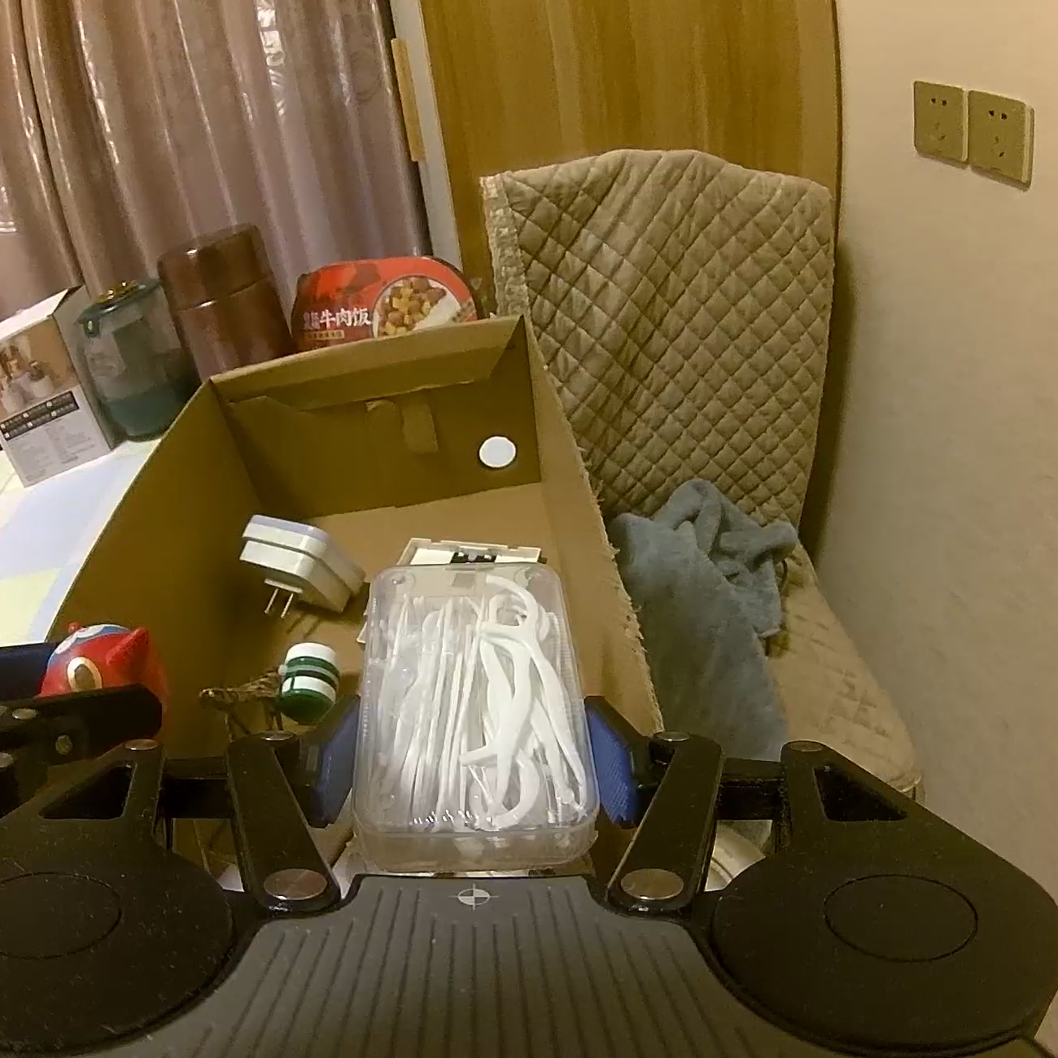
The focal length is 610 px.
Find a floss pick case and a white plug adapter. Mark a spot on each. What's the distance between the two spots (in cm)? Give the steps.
Floss pick case: pixel (475, 709), depth ~ 12.8 cm
White plug adapter: pixel (300, 562), depth ~ 32.9 cm
Difference in the image plane ~ 10.0 cm
Depth difference = 32.9 - 12.8 = 20.1 cm
Distance = sqrt(difference in the image plane**2 + depth difference**2) = sqrt(10.0**2 + 20.1**2) = 22.5 cm
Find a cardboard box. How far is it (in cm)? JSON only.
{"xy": [166, 522], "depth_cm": 30.4}
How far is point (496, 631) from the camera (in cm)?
14.5
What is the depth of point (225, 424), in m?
0.385
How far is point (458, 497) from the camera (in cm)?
43.8
